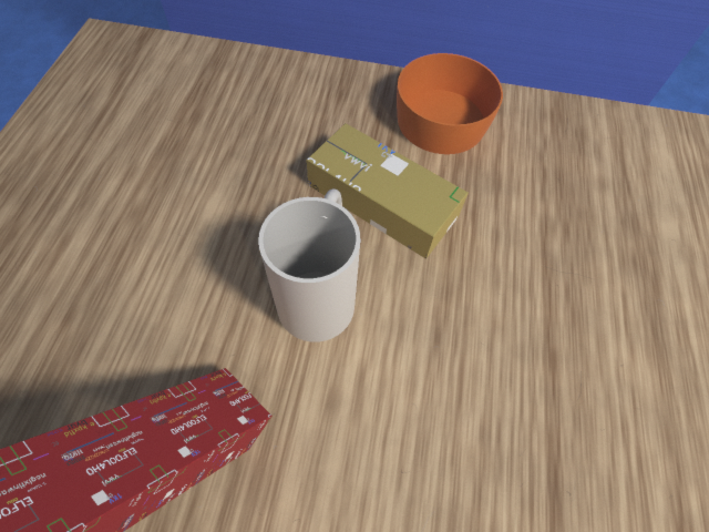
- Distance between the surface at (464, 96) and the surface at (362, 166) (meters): 0.194 m
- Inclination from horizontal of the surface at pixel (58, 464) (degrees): 50 deg
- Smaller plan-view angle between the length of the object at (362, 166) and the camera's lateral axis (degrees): 36 deg
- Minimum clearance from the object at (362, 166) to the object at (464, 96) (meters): 0.049 m
